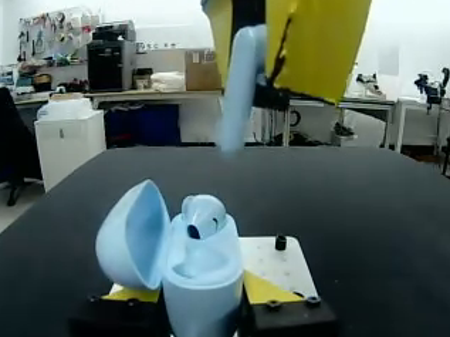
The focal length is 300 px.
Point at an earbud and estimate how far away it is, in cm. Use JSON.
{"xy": [205, 214], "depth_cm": 10.2}
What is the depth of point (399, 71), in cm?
231.5
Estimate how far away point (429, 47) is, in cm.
264.1
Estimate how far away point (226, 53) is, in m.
0.086
